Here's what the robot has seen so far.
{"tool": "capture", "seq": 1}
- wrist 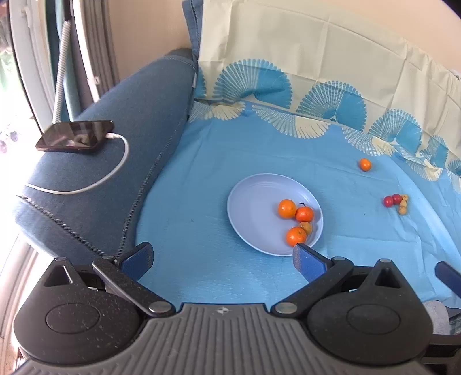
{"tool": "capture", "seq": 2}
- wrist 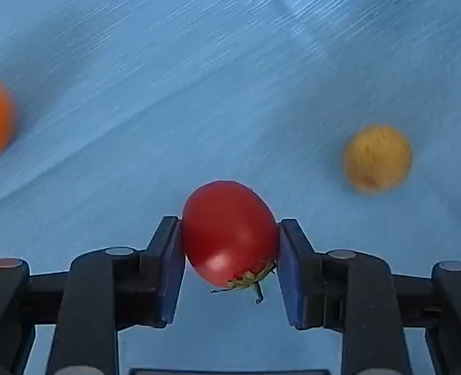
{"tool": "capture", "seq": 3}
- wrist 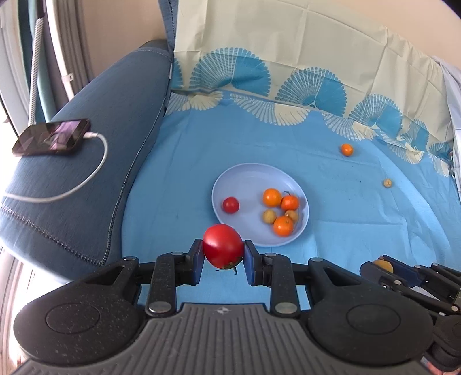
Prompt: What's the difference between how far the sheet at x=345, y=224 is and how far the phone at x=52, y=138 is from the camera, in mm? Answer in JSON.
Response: {"result_mm": 170}

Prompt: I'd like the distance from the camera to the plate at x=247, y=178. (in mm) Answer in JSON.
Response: {"result_mm": 455}

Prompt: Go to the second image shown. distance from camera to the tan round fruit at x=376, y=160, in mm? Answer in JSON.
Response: {"result_mm": 178}

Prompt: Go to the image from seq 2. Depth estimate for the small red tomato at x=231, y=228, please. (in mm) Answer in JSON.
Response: {"result_mm": 137}

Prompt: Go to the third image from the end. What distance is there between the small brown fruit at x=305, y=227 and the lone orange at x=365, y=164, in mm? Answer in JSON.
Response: {"result_mm": 321}

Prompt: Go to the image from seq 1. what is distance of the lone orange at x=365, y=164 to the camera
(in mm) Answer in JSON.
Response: {"result_mm": 522}

